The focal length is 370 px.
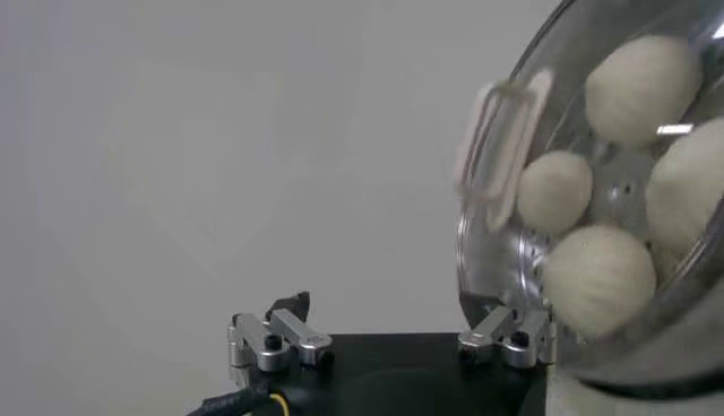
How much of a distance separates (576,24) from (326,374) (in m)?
0.352

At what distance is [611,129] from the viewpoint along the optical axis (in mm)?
277

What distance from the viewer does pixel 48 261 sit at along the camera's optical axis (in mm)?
546

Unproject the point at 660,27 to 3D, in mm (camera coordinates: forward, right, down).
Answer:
(289, 231, -144)

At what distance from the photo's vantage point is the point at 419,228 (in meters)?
0.587

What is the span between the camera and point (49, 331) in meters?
0.551

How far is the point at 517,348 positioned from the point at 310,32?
53.6 cm

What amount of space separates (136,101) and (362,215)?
0.376m

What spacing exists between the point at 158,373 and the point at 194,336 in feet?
0.260

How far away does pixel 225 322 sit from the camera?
0.570 metres

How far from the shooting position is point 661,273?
0.752 feet

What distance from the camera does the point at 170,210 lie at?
555 mm

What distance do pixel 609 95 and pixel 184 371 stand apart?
639 mm

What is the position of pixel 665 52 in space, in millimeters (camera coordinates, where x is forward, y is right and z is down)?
(248, 202, -107)

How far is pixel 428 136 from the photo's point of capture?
0.576 m

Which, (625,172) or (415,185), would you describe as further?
(415,185)

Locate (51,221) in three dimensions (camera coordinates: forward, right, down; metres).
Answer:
(0.544, -0.465, 0.014)

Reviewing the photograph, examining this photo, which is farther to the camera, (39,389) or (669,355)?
(39,389)

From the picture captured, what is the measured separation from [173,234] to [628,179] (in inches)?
22.31

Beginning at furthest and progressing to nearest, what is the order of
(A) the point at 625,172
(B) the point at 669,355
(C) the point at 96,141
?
(C) the point at 96,141 → (A) the point at 625,172 → (B) the point at 669,355

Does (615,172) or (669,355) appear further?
(615,172)

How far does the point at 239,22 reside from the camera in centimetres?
54.7

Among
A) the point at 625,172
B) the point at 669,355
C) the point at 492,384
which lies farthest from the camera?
the point at 625,172
